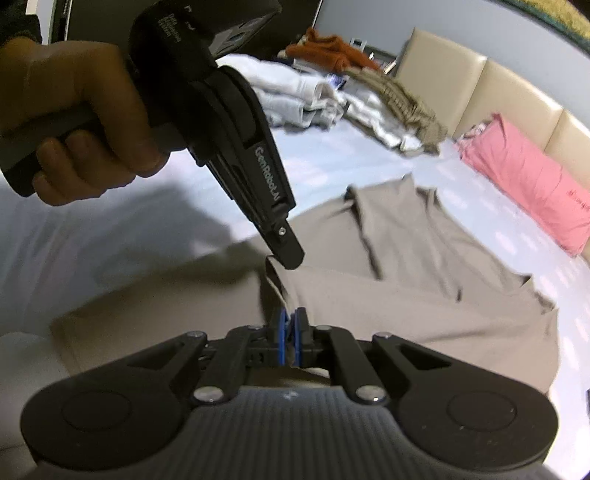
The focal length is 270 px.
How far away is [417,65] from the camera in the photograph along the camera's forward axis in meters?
1.170

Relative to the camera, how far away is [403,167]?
0.565 meters

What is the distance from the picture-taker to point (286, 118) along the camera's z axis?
461 mm

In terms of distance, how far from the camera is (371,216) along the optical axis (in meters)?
0.325

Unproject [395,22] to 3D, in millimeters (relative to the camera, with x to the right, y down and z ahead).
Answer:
(642, -1411, 1201)

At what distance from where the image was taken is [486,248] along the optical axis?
0.390 m

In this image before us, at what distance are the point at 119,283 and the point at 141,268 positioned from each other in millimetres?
23

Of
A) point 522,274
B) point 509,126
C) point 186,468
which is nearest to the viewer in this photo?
point 186,468

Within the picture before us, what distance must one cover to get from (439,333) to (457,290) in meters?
0.101

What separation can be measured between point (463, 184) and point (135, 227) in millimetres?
770

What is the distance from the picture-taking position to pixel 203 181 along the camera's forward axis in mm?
311

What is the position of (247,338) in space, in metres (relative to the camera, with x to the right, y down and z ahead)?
(-0.016, 0.032, 0.094)

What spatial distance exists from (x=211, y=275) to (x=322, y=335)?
139 millimetres

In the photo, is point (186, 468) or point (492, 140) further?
point (492, 140)

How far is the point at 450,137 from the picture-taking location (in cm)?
120.8

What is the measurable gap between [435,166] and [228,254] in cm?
67.2

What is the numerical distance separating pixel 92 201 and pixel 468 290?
0.455 metres

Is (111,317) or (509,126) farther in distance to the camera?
(509,126)

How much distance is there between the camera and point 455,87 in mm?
1070

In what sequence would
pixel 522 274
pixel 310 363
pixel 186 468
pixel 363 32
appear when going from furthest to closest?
pixel 363 32
pixel 522 274
pixel 310 363
pixel 186 468

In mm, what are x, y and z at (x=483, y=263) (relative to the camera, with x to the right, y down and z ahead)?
(299, 24, 358)

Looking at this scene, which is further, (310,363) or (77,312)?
(77,312)

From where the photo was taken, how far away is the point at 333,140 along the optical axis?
53.7 centimetres
